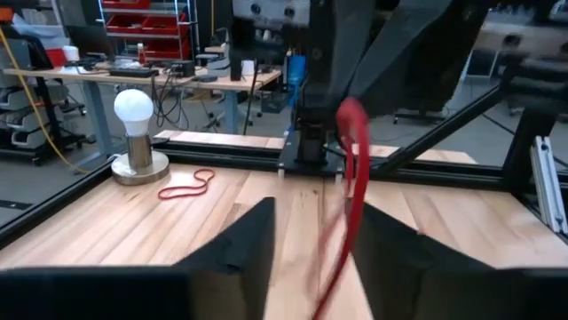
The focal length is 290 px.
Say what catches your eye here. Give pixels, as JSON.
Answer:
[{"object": "red rubber band", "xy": [352, 169]}]

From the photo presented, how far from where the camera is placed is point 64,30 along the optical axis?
86.23 inches

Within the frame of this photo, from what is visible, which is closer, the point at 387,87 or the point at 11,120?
the point at 387,87

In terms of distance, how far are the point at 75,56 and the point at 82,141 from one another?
89.3 cm

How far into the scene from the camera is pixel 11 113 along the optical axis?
2.164 m

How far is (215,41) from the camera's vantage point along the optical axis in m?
3.792

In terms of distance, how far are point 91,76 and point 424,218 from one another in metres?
2.124

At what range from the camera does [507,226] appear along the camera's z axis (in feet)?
1.382

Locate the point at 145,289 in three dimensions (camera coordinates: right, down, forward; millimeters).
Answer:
(-17, 16, 35)

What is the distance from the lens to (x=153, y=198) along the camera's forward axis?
0.463m

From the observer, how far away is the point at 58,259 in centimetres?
34.0

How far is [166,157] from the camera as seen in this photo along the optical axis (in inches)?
21.91

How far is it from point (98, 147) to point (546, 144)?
3.081 m

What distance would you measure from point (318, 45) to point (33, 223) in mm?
464

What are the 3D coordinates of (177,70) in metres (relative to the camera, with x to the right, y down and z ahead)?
(-0.703, -0.589, 1.839)

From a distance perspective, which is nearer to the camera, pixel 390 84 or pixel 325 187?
pixel 390 84

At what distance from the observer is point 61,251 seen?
352 mm

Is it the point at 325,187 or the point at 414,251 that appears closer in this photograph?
the point at 414,251
